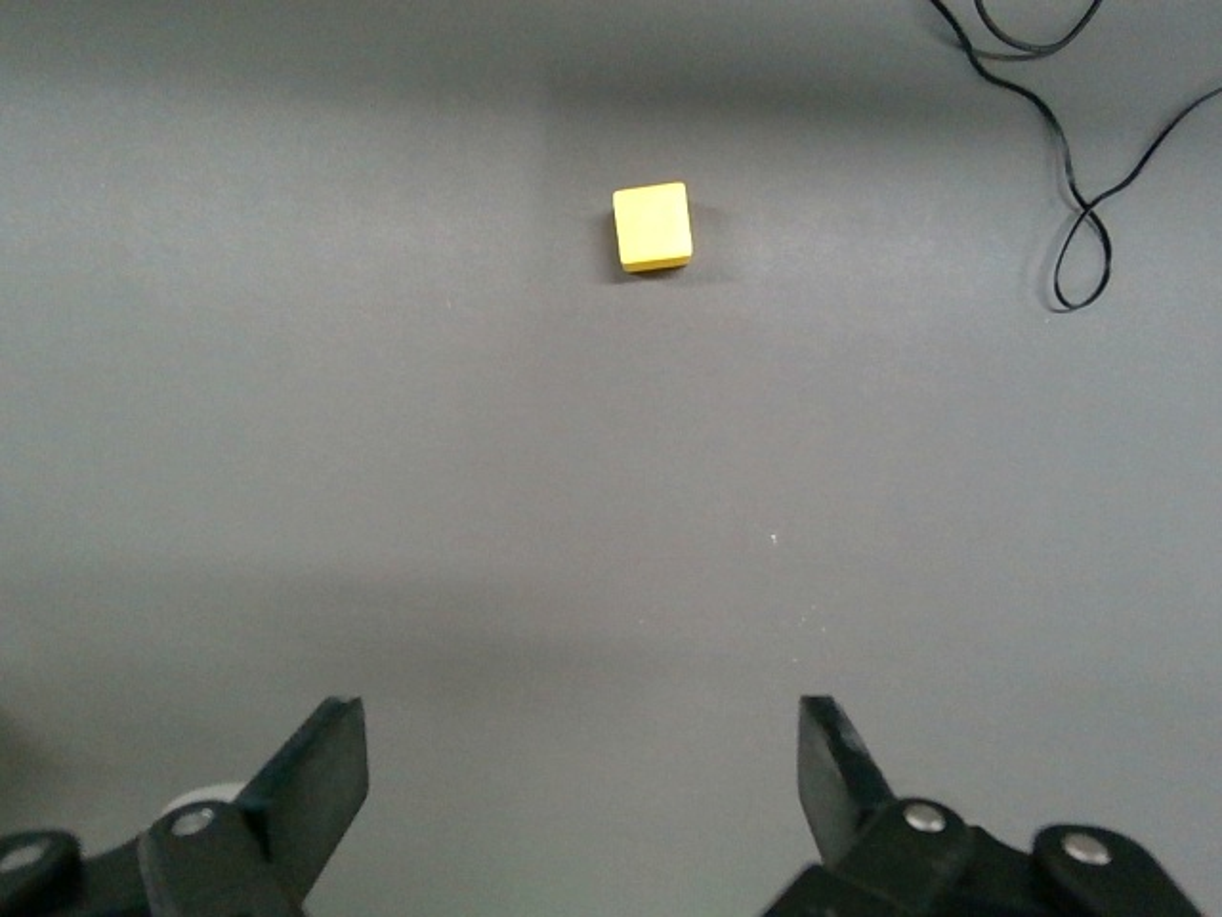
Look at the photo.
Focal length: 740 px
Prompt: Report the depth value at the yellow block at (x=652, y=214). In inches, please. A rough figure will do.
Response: 20 inches

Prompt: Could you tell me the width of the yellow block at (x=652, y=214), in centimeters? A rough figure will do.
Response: 5 centimeters

